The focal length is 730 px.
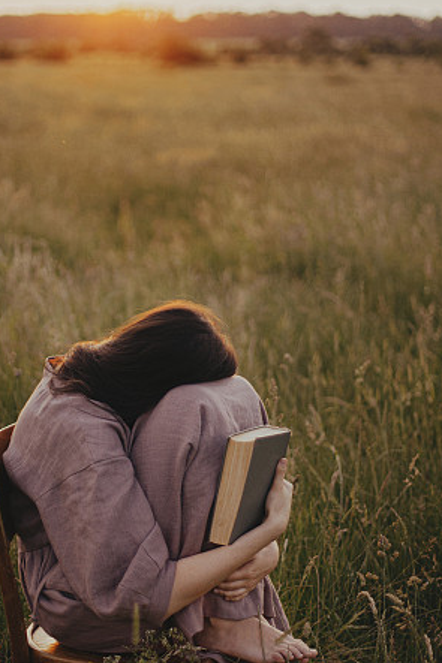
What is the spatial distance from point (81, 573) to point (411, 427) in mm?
2172

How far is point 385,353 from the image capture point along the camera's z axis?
14.2ft

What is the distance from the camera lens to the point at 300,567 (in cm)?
286

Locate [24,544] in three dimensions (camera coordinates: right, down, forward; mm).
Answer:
(-561, 605, 2071)

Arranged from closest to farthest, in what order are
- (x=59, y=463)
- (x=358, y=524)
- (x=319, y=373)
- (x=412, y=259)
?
(x=59, y=463) → (x=358, y=524) → (x=319, y=373) → (x=412, y=259)

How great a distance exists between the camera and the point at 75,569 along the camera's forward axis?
180cm

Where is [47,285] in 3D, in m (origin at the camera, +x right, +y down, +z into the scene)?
(-1.14, -0.31, 4.72)

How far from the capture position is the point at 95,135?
44.6 ft

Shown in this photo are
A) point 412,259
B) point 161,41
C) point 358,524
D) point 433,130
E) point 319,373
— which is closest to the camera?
point 358,524

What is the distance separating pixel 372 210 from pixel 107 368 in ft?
19.4

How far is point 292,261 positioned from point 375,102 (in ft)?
49.1

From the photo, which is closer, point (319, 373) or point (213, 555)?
point (213, 555)

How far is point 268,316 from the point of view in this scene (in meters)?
5.06

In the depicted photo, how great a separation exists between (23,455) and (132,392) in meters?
0.33

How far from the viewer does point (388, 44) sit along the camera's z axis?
57.3m

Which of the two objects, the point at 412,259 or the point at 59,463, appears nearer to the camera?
the point at 59,463

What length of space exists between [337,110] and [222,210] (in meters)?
10.5

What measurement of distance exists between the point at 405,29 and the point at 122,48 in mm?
46202

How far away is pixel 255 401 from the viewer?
2.12m

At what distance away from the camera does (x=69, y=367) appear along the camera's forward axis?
1.92m

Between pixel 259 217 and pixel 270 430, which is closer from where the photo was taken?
pixel 270 430

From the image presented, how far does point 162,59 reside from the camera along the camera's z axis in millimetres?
50813

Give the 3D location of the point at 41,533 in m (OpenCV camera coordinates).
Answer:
(-0.51, 0.57, 2.04)
